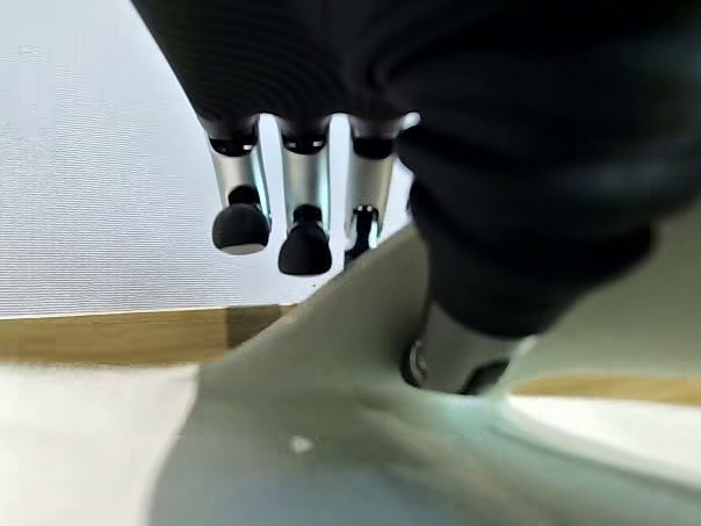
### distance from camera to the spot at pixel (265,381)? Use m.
0.088

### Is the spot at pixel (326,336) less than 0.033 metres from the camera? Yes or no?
no

